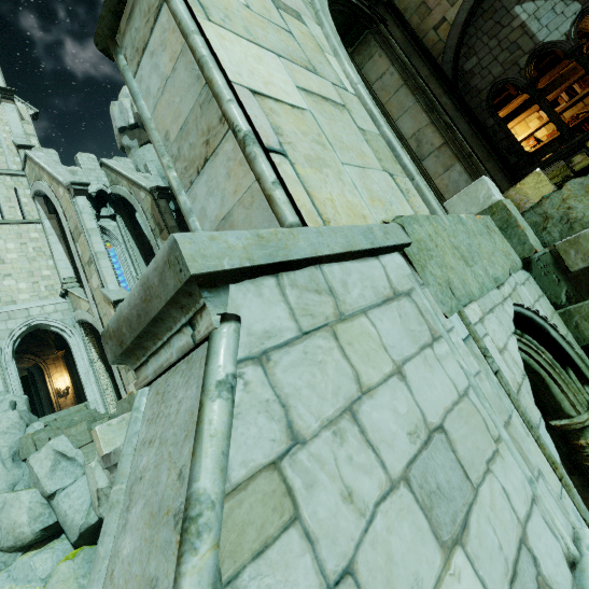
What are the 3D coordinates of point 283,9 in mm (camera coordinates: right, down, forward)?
(-103, -2698, 3133)

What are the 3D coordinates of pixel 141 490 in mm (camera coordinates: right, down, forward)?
(-528, 672, 1205)

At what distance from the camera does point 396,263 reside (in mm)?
2091

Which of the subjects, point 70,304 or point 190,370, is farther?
point 70,304

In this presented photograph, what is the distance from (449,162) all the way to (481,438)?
5.52 m

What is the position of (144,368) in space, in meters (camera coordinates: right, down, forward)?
(-0.65, 0.32, 1.50)

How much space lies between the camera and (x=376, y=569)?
3.46 ft

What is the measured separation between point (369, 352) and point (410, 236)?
117 centimetres

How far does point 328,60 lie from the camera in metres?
3.28

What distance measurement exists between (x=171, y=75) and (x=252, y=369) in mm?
2024

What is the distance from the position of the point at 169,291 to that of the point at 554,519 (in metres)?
2.20

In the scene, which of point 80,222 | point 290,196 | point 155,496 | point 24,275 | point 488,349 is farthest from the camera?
point 24,275

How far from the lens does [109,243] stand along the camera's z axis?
22.6 m

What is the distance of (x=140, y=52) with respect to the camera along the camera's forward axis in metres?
2.29

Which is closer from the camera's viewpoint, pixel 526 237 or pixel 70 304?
pixel 526 237

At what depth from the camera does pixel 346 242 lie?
171 cm

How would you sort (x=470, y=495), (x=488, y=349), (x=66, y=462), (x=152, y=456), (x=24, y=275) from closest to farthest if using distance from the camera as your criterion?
(x=152, y=456) < (x=470, y=495) < (x=488, y=349) < (x=66, y=462) < (x=24, y=275)

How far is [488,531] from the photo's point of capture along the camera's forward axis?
1.48 meters

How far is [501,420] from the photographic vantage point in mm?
2012

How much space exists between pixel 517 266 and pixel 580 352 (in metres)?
1.29

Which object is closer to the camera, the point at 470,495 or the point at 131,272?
the point at 470,495

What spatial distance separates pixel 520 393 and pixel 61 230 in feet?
80.1

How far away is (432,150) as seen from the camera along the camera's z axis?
616 centimetres
